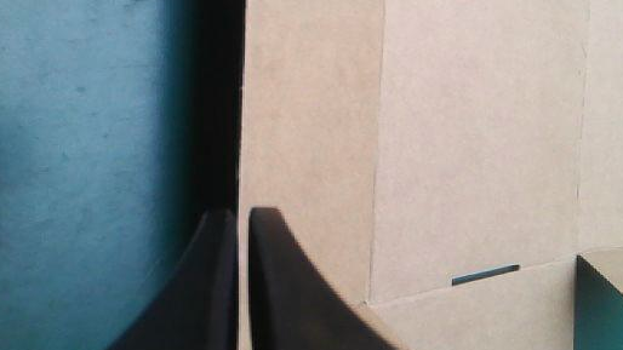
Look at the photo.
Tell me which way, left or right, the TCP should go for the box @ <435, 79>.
I'd say right.
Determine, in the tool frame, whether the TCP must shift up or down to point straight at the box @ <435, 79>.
The gripper should go down.
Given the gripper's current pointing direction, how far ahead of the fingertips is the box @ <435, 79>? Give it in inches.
Estimated 7.3 in.
